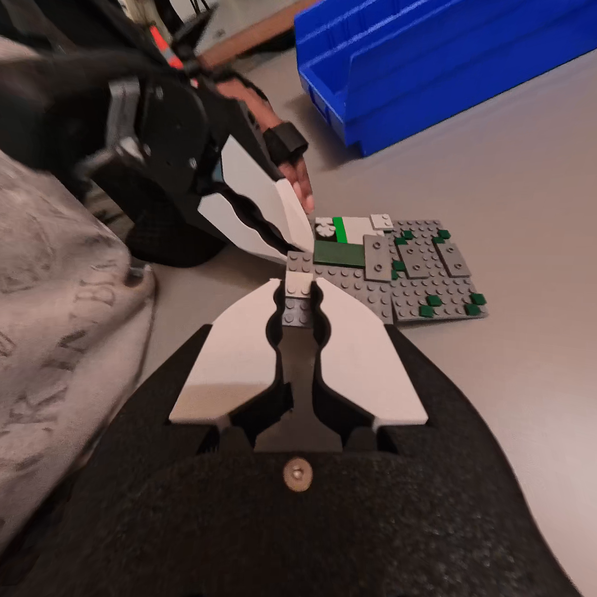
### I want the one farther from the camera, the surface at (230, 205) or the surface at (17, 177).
the surface at (17, 177)

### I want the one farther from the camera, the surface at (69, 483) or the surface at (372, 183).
the surface at (372, 183)

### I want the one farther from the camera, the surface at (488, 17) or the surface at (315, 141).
the surface at (315, 141)

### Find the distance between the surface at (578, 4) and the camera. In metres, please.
0.225 meters

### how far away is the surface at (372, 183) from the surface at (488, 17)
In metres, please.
0.153 meters

